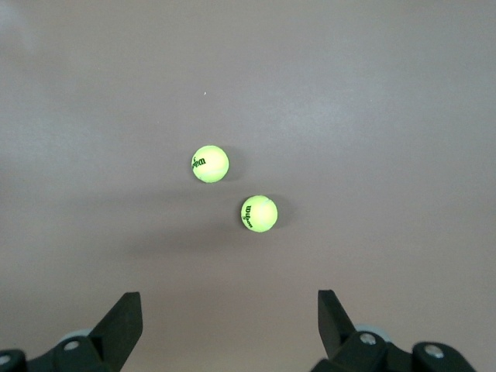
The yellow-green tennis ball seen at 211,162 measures 6 cm across.
